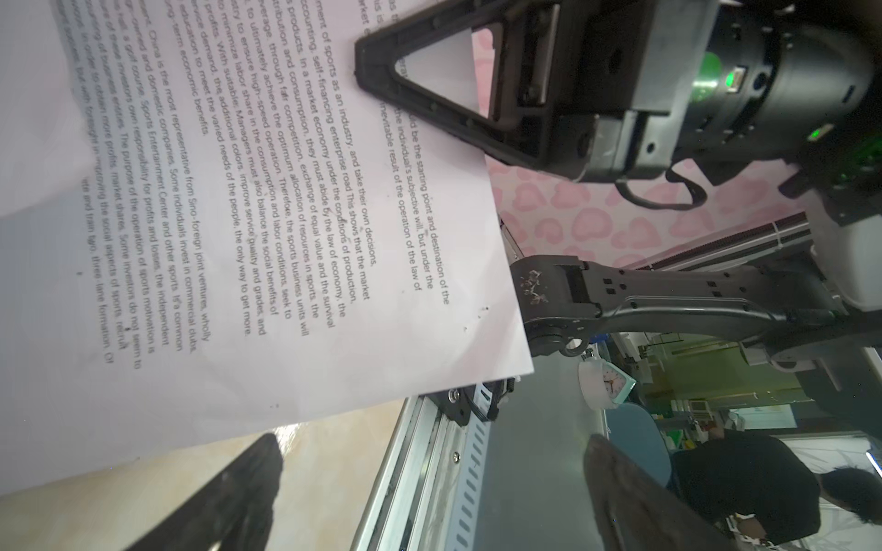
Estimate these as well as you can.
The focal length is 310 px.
**Question:** I'd like to know the vertical offset, gripper frame, from my fingers' line to the sheet at (x=268, y=276). (Unit: millimetres) Use a full sentence.
**Answer:** In tool coordinates, the vertical delta from the gripper's pointing axis to the sheet at (x=268, y=276) is 30mm up.

**Question:** Does the sheet at (x=268, y=276) appear on the right-hand side relative to the gripper? True or false?
**Answer:** False

**Question:** Distance from the jaw tips to the sheet at (x=268, y=276) along the approach axis in millimetres? Use a full sentence.
**Answer:** Depth-wise, along the approach, the sheet at (x=268, y=276) lies in front of the fingers by 53mm.

